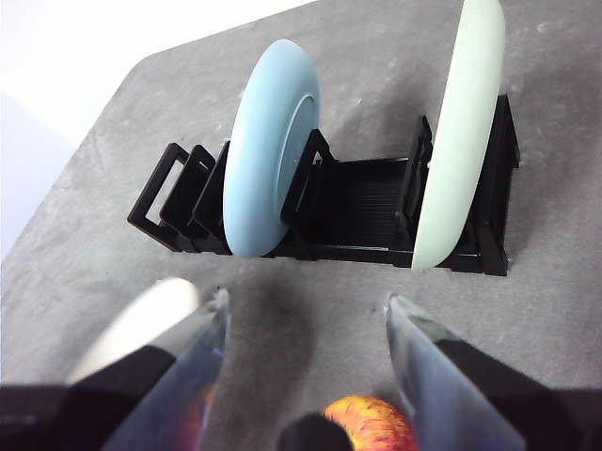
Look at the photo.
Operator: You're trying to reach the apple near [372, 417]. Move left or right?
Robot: right
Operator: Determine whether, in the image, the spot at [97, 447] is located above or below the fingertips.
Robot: below
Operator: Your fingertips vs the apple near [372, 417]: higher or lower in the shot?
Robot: higher
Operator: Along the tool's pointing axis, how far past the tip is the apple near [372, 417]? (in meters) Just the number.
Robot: 0.088
